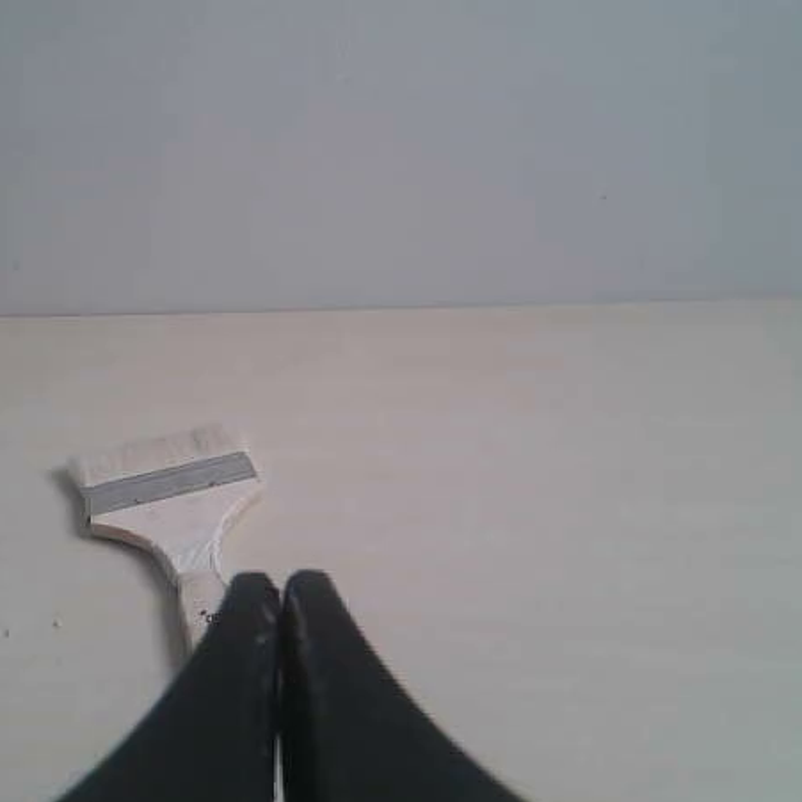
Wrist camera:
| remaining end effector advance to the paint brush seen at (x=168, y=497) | 33.5 cm. |
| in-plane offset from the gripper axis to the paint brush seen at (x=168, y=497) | 5.8 cm left; 14.9 cm down. |
